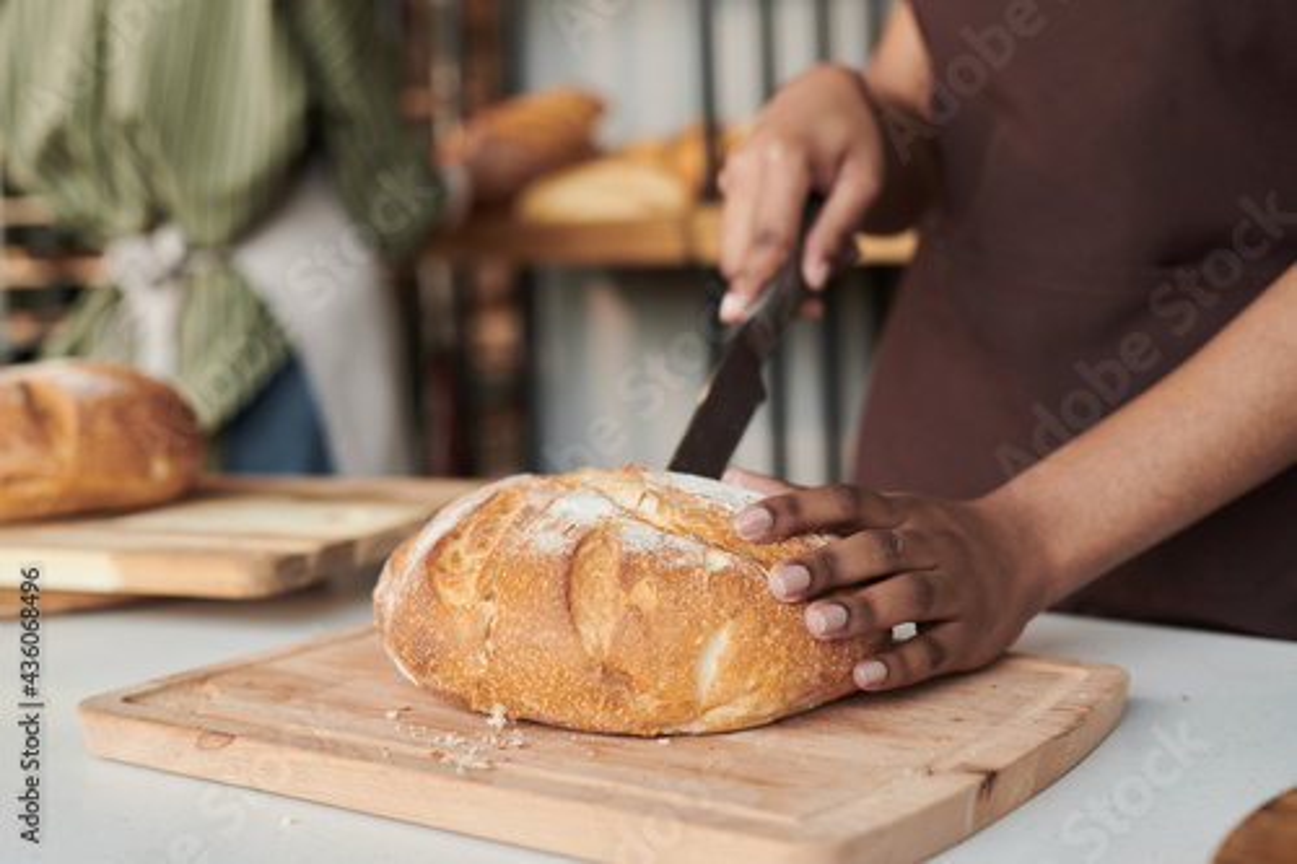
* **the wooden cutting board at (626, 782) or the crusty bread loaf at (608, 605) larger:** The wooden cutting board
